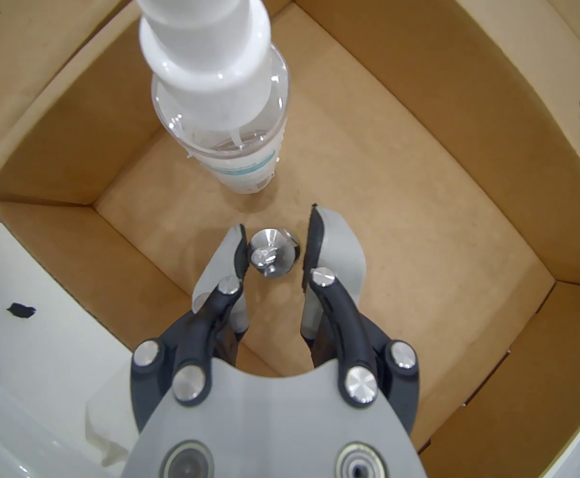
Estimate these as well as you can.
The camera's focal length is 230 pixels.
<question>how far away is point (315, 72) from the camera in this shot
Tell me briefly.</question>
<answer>5.9 inches, roughly.</answer>
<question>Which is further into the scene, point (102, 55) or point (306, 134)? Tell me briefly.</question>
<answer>That would be point (306, 134).</answer>
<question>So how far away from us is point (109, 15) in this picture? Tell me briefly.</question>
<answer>Estimated at 3.2 inches.</answer>
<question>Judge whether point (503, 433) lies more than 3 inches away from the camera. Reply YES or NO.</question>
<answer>YES</answer>
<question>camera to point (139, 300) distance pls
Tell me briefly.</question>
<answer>It's 4.5 inches away.</answer>
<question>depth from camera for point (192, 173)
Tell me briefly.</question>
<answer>The camera is 5.8 inches from point (192, 173).</answer>
